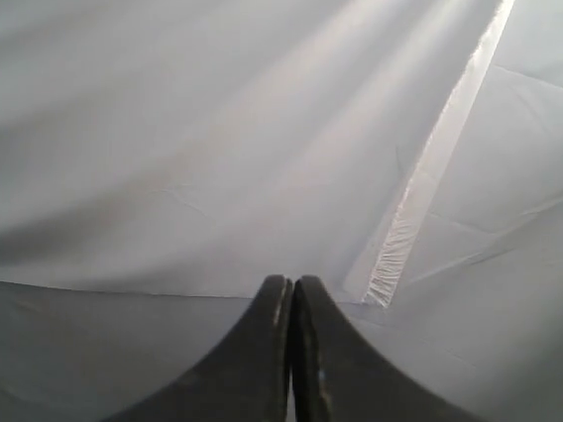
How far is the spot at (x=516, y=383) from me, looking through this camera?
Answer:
89.8 cm
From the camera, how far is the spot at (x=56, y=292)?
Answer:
107.3 cm
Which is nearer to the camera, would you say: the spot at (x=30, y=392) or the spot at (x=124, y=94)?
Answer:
the spot at (x=124, y=94)
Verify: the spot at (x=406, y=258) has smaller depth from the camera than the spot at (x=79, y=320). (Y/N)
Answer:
Y
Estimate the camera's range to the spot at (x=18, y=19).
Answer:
77.3 cm
